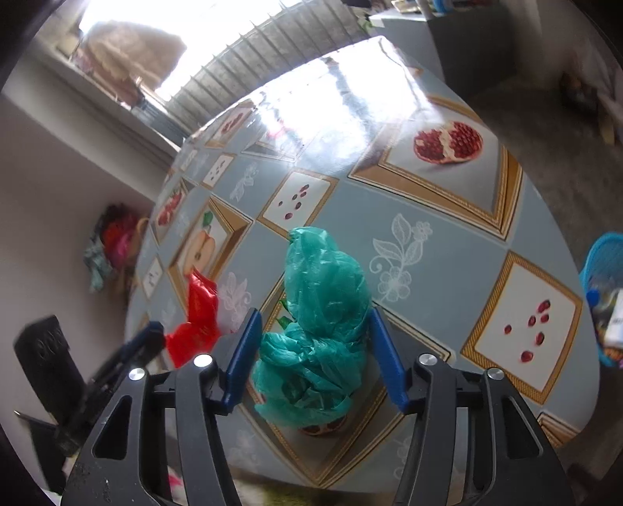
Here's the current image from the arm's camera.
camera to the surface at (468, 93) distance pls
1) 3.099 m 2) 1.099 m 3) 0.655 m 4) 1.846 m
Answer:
3)
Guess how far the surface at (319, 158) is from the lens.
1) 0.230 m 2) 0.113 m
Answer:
1)
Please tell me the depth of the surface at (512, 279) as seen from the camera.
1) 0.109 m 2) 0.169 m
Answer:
1)
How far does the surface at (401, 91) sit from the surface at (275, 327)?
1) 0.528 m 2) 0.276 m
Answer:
2)
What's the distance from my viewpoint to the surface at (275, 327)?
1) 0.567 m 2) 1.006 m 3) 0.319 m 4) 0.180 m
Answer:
4)
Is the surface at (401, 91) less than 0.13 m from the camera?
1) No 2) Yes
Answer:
1)
